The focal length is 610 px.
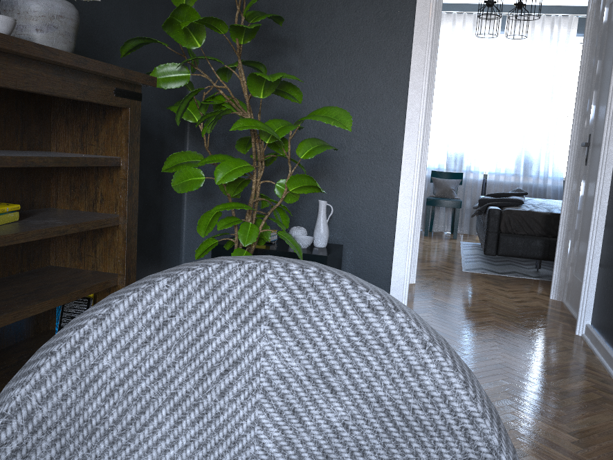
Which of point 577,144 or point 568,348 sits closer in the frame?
point 568,348

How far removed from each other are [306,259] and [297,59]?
1.25 metres

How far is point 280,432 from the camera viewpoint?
59 centimetres

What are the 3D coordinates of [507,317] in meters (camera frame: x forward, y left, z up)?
(3.74, -1.24, -0.54)

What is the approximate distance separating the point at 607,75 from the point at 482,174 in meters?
4.11

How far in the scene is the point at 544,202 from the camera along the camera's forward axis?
18.5 feet

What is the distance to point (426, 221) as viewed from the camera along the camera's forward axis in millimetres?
7485

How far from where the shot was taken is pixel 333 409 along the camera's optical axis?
0.58m

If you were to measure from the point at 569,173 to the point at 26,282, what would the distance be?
3524mm

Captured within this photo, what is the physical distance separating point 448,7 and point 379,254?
17.8 ft

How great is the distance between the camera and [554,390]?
101 inches

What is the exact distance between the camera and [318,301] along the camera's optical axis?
0.60 metres

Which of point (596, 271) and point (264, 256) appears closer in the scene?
point (264, 256)

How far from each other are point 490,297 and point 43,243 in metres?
2.96

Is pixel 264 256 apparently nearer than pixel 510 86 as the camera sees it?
Yes

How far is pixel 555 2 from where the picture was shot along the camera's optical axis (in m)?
7.63

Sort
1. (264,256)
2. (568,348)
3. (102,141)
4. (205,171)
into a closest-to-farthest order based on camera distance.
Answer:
(264,256) < (102,141) < (568,348) < (205,171)

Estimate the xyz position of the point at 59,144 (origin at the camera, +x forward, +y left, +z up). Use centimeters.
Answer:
(253, 101, 35)

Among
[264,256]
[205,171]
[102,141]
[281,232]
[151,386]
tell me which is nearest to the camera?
[151,386]

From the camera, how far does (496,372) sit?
2.73 metres

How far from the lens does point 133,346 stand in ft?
1.83

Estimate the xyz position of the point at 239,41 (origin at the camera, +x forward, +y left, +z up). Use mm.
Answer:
(2626, 282, 800)

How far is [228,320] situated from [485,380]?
7.46 feet
